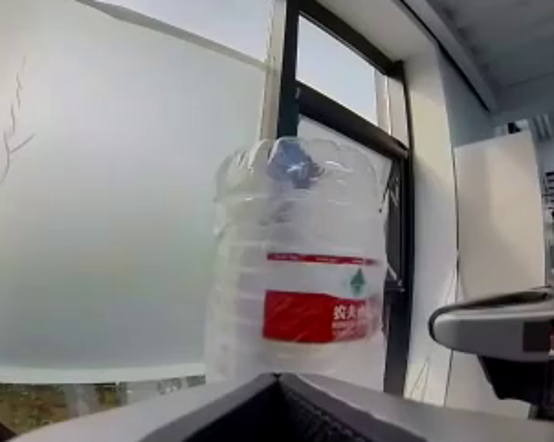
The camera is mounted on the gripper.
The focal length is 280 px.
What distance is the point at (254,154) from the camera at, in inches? Depth: 13.7 in.
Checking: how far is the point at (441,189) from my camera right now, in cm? That's 140.4 cm.
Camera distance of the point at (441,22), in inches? The camera is 56.6 in from the point at (441,22).
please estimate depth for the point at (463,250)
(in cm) The camera is 124.7 cm from the point at (463,250).
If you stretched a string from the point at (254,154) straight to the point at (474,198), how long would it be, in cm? The distance is about 137.3 cm.
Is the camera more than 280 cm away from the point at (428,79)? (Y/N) N.
